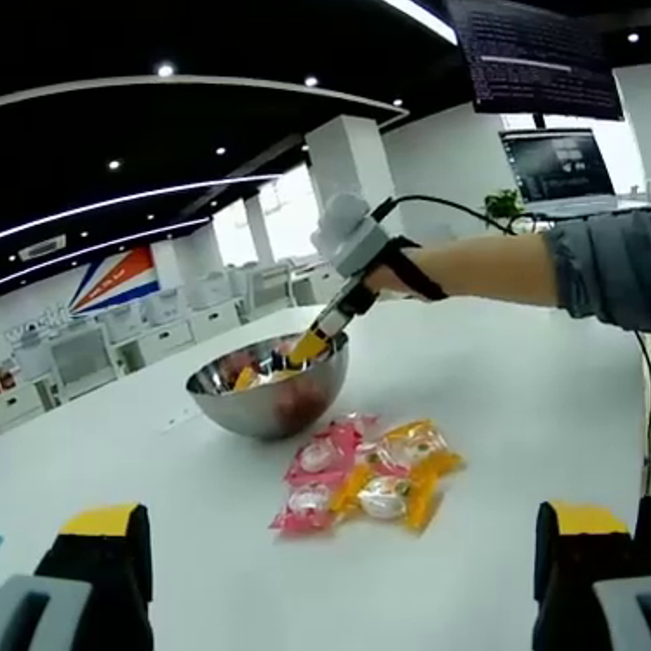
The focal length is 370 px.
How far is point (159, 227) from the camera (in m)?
5.890
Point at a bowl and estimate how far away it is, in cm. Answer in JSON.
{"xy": [274, 409], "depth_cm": 35.1}
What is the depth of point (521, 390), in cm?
37.6
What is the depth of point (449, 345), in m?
0.577
